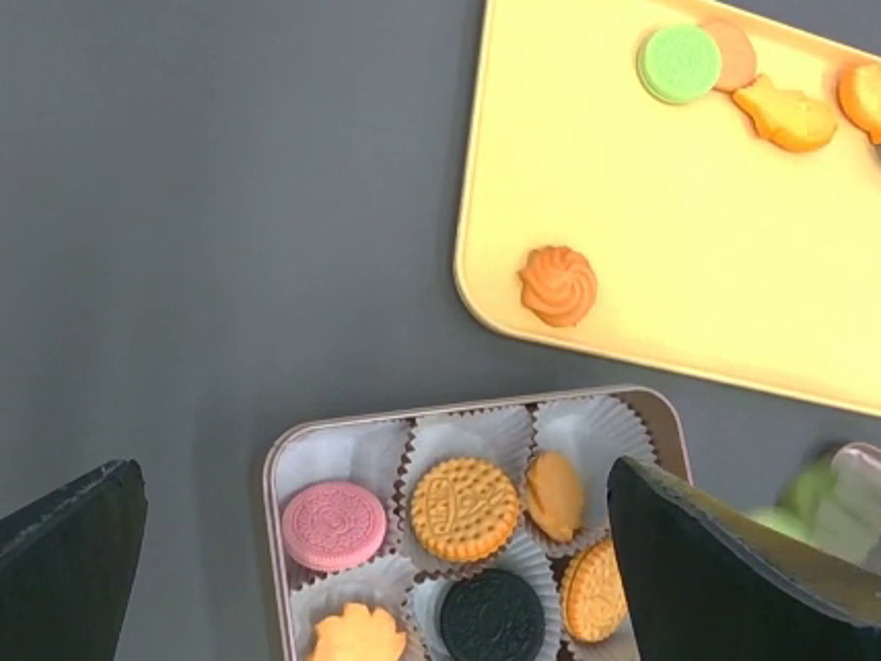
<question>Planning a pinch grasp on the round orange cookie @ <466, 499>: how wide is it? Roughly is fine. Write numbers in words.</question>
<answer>Forty-six millimetres.</answer>
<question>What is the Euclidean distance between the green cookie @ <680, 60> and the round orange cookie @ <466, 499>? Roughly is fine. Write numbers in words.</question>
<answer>Two hundred seventy-eight millimetres.</answer>
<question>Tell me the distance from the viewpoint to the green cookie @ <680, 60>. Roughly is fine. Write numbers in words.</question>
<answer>Four hundred forty-three millimetres.</answer>
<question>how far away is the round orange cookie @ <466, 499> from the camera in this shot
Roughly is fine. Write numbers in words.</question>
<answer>Three hundred fifty-three millimetres.</answer>
